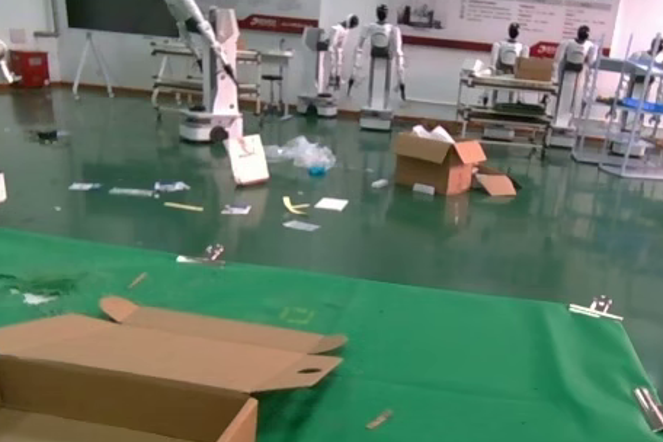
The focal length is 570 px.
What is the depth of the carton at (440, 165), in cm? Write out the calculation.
Real size ≈ 63.6 cm
Endpoints: (398, 160), (473, 169)
Apparent size = √((473 - 398)² + (169 - 160)²) = 76 px
Distance from the camera = focal length × real size / apparent size = 570 × 63.6 / 76 = 477.0 cm
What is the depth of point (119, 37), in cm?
683.9
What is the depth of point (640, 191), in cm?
542.3
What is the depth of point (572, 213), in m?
4.55
